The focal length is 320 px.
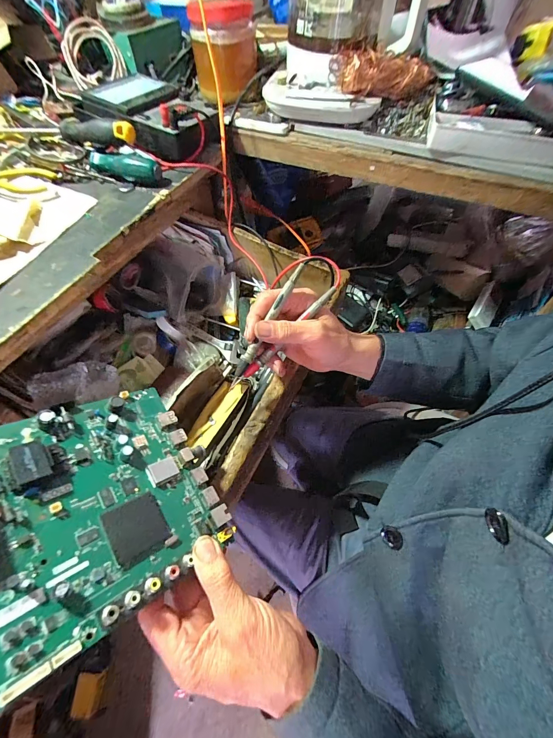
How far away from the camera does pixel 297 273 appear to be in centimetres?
31.8

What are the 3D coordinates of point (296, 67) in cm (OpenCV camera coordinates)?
(2.8, -43.5, 46.4)

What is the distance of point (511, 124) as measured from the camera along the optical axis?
0.394 m

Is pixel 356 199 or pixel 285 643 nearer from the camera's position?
pixel 285 643

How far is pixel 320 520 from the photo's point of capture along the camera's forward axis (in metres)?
0.473

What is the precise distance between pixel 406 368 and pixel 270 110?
16.43 inches

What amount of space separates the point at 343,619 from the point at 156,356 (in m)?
0.436

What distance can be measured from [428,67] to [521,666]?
62.2cm

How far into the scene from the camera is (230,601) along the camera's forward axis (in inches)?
8.74

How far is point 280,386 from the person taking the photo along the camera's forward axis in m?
0.376

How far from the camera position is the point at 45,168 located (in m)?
0.425

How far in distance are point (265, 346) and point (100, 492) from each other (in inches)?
7.53

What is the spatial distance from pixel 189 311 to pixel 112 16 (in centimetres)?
44.0

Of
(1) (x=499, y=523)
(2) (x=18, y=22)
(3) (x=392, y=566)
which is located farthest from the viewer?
(2) (x=18, y=22)

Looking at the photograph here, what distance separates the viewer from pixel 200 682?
211 mm

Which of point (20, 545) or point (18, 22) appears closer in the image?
point (20, 545)

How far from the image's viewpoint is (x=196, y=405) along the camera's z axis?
0.455 metres

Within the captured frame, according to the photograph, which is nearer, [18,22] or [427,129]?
[427,129]

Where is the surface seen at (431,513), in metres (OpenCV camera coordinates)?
(0.140, 0.130, 0.290)

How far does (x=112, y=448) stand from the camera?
0.280m

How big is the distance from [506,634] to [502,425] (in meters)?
0.136

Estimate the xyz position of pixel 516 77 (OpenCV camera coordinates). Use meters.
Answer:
(0.337, -0.410, 0.451)

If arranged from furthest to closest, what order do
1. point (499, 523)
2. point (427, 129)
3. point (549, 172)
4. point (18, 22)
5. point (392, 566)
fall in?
point (18, 22), point (427, 129), point (549, 172), point (392, 566), point (499, 523)
